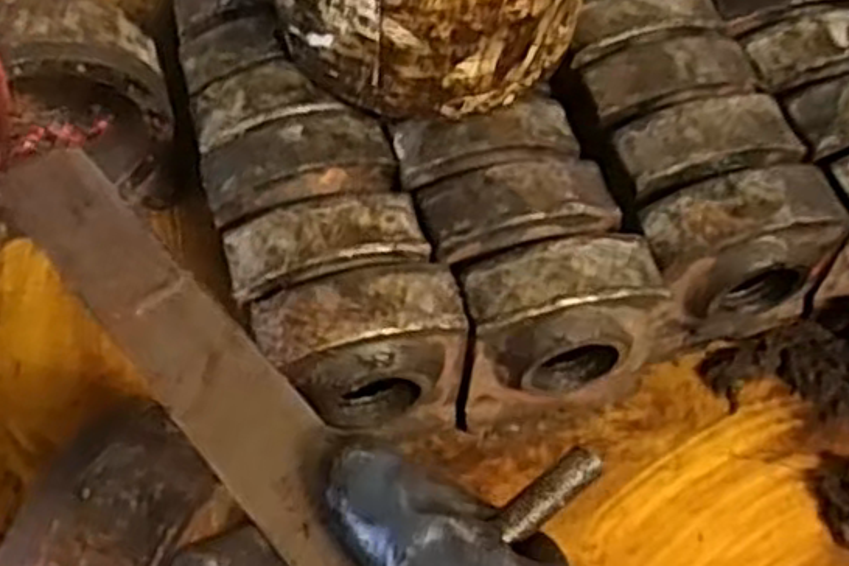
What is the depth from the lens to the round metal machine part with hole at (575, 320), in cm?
86.7
